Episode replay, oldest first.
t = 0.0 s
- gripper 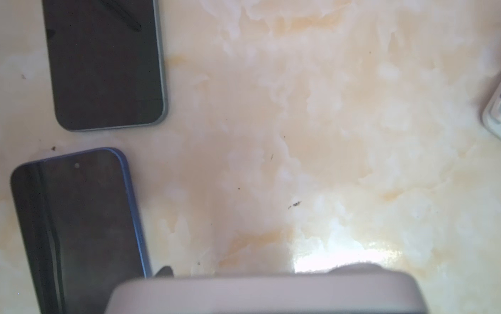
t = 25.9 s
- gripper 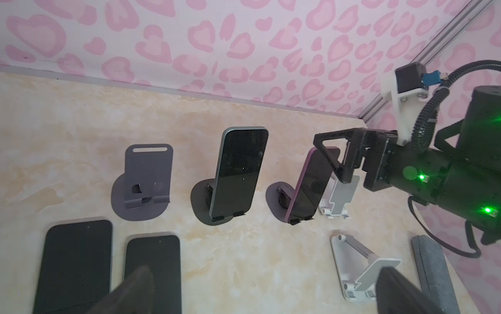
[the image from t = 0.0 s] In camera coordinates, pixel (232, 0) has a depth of 6 inches.
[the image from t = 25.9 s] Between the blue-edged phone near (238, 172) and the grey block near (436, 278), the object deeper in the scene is the grey block.
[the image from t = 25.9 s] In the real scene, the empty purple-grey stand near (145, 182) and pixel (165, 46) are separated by 11 inches, point to point.
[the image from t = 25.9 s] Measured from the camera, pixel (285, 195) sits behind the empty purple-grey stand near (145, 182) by 6 inches.
